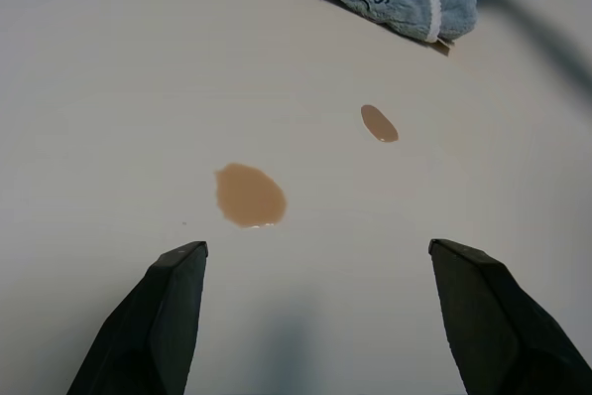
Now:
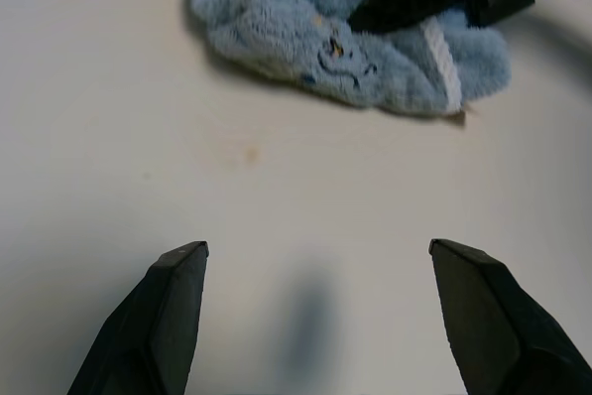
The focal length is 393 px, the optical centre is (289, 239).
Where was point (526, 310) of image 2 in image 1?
on the gripper
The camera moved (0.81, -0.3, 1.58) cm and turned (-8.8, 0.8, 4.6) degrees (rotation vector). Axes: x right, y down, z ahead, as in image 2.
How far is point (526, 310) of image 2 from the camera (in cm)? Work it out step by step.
In image 1: it moves with the camera, so can't triangulate
Depth ≈ 8.3 cm
